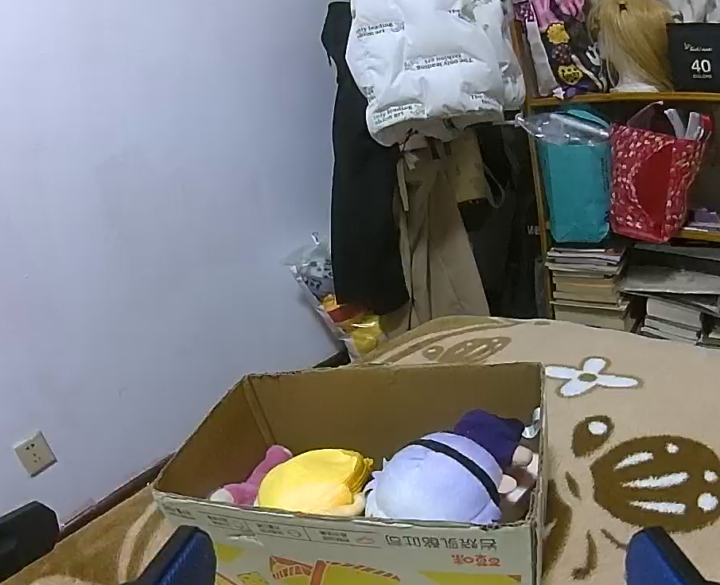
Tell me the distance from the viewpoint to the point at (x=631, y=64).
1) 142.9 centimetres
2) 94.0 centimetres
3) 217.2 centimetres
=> 2
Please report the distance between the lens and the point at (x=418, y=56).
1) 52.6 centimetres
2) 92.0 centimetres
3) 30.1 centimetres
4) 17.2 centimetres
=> 2
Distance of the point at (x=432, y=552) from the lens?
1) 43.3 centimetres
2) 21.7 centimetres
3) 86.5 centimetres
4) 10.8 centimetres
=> 2
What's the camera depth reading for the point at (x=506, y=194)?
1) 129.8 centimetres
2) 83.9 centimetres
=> 1
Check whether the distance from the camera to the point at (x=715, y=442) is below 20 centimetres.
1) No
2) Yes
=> 1
